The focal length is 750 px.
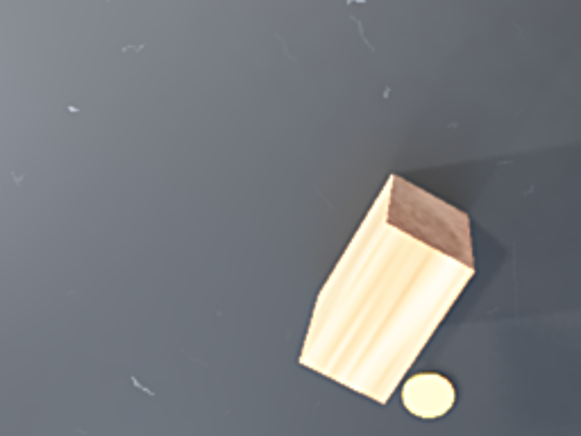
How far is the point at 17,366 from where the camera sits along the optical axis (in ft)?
0.940

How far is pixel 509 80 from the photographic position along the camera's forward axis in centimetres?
21.6

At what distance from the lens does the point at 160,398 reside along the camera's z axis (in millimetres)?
282

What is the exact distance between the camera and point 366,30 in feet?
0.718

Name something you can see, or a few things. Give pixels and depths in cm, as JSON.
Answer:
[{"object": "block", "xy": [389, 289], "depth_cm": 20.5}, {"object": "coin", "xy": [427, 393], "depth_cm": 26.1}]

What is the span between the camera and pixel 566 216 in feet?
0.752

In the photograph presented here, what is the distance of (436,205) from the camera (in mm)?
229

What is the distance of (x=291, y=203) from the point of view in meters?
0.244
